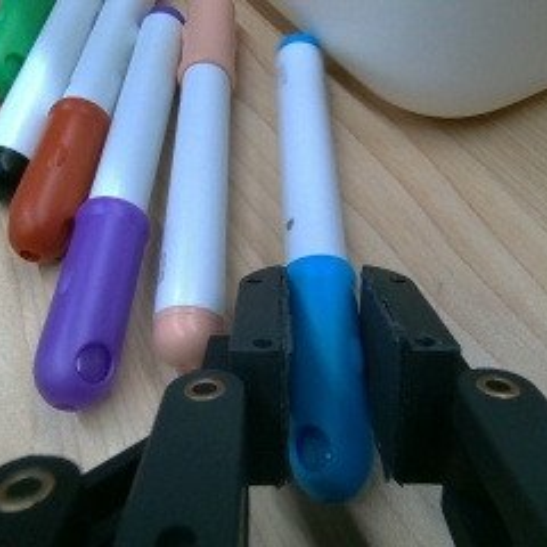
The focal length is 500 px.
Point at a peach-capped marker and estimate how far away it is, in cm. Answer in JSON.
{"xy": [190, 295], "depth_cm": 10.4}
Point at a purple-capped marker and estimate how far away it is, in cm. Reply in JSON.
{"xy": [83, 336], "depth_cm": 9.9}
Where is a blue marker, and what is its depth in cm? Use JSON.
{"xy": [331, 438], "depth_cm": 7.7}
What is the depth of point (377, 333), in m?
0.079
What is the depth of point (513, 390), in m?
0.065
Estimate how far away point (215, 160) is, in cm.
12.7
